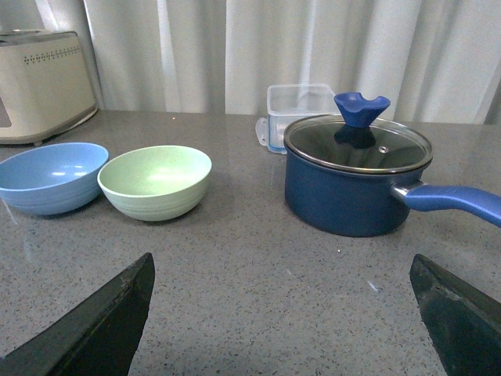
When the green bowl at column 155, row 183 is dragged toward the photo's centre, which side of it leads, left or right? Right.
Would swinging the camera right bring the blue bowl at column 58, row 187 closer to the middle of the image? No.
